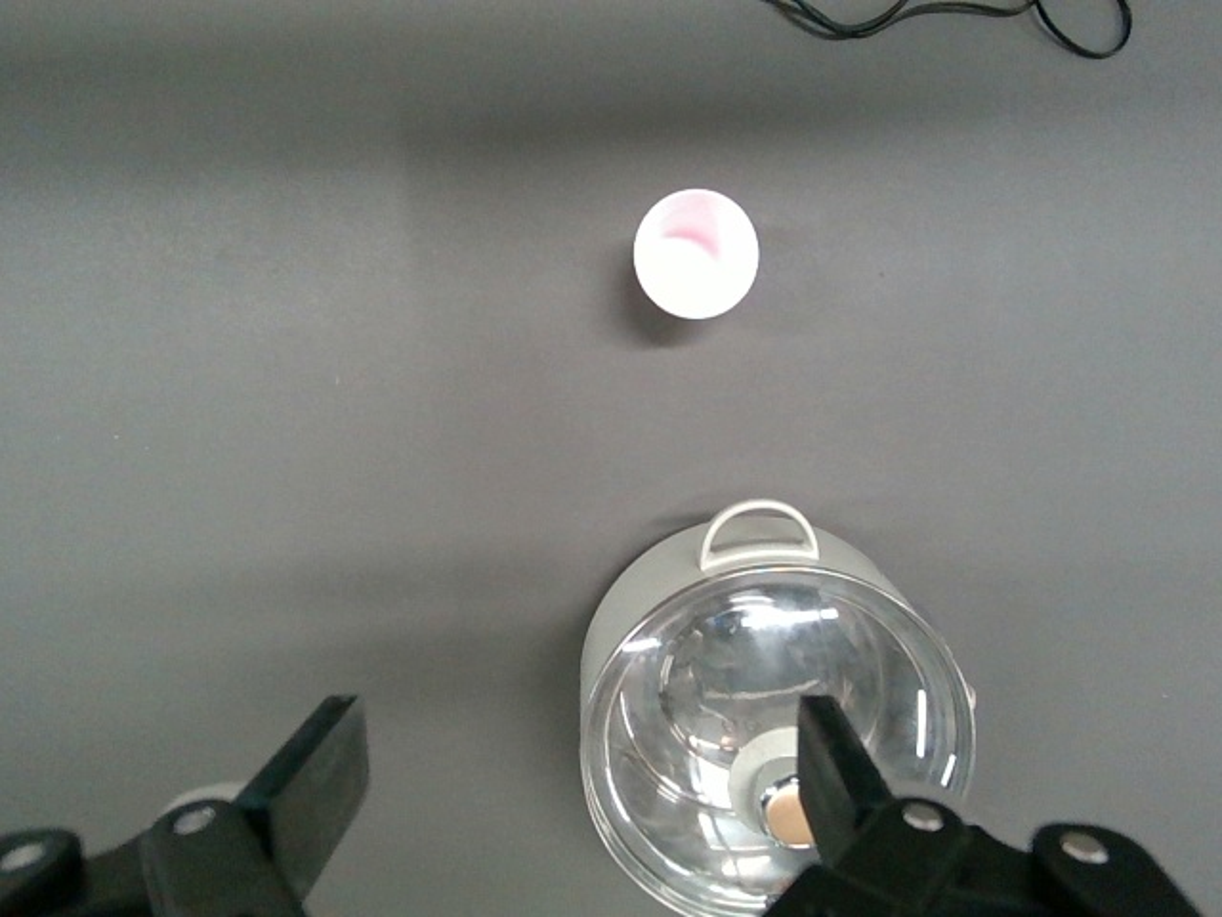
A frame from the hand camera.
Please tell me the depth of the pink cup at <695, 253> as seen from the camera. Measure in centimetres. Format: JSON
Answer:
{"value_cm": 52.0}
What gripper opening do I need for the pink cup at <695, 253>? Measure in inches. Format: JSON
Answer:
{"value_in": 3.1}
